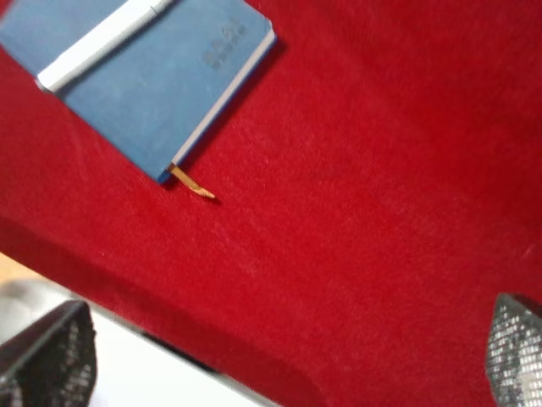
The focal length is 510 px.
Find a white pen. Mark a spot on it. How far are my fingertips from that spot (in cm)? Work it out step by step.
Where the fingertips would meet: at (289, 337), depth ≈ 12.0 cm
White pen: at (134, 13), depth ≈ 44.1 cm
Ahead = object depth − fingertip depth = 44.1 − 12.0 = 32.1 cm
Right of the fingertips ≈ -12.0 cm
Down from the fingertips ≈ -19.6 cm
Distance = √(ahead² + right² + down²) = √(32.1² + (-12.0)² + (-19.6)²) = 39.5 cm
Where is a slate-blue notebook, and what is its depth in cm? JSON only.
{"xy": [153, 95], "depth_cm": 43.9}
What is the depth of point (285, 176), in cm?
41.3
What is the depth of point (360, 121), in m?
0.403
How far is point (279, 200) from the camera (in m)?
0.411
